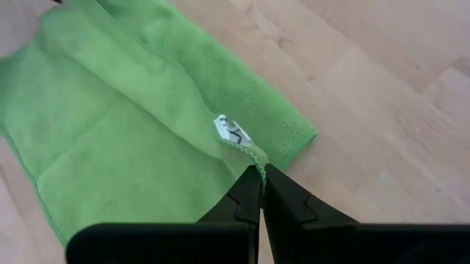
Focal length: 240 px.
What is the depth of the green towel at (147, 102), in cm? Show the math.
True size ≈ 22.1 cm
Edge pixels: (27, 172), (230, 54)
Size in pixels = sqrt((230 - 27)^2 + (172 - 54)^2) = 235 px
Distance = focal length * true size / size in pixels = 240 * 22.1 / 235 = 22.6 cm
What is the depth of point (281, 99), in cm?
19.2
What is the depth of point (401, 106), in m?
0.178
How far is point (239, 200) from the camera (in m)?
0.070
